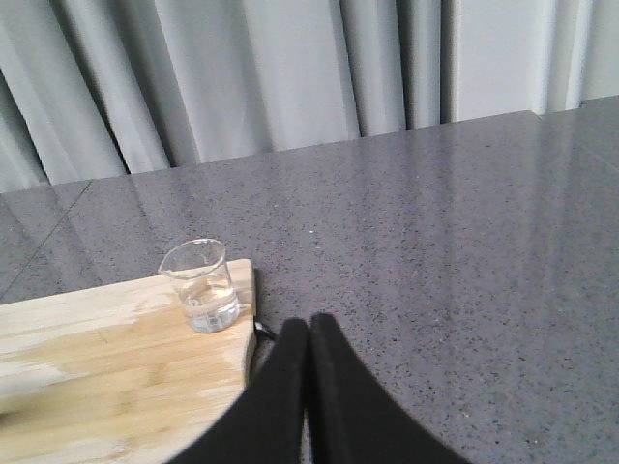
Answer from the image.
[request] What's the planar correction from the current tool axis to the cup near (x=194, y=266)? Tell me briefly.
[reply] Go 9.0 centimetres left and 9.2 centimetres down.
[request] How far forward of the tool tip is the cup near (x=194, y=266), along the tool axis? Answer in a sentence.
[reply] Counting only the direction the gripper points, the cup near (x=194, y=266) is ahead of the jaw tips by 23.9 centimetres.
